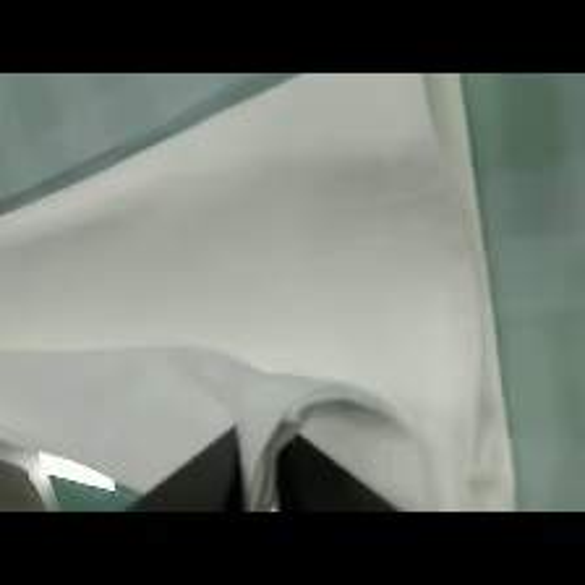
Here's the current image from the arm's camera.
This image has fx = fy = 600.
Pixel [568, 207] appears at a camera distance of 17 centimetres.
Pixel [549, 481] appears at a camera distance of 20 centimetres.
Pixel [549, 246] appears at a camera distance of 18 centimetres.
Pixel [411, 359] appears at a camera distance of 22 centimetres.
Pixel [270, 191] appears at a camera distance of 23 centimetres.
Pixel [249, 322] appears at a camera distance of 26 centimetres.
